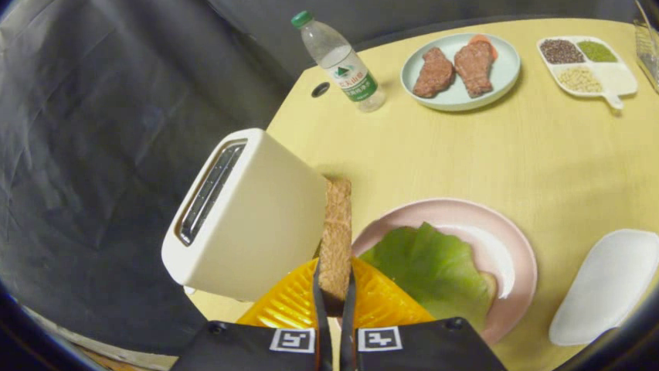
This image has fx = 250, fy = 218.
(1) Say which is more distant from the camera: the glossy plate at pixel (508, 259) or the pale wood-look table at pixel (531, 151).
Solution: the pale wood-look table
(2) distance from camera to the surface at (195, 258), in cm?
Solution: 21.5cm
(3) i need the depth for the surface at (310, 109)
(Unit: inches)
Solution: 22.5in
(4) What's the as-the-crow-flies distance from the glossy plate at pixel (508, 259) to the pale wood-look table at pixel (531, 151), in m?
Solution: 0.148m
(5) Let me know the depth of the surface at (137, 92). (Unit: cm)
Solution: 53.0cm
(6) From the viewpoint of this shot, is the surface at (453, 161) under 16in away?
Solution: yes
